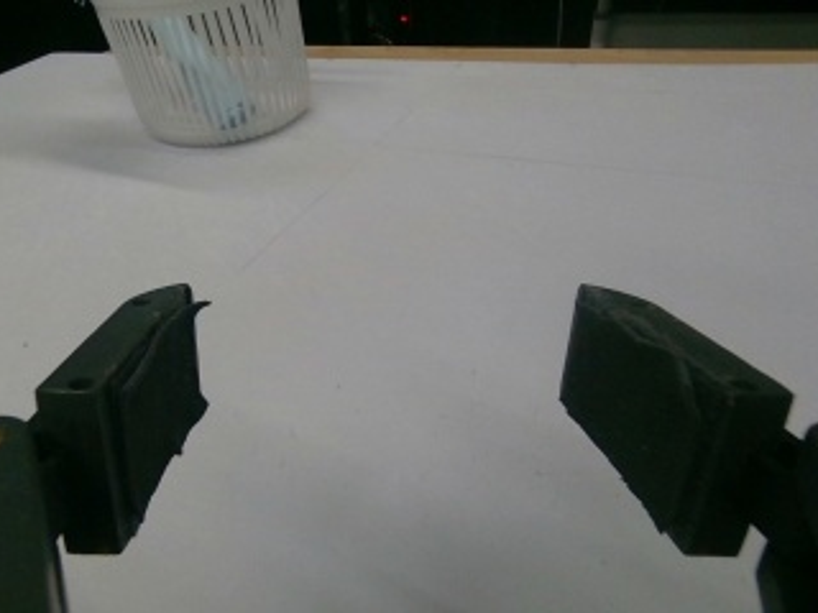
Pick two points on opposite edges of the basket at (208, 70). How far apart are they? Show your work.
True size ≈ 12.0 cm
Edge pixels: (121, 74), (308, 74)
Size in the image = 308 - 121 = 187 px
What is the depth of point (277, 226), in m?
0.274
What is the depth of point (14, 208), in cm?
33.5
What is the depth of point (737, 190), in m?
0.240
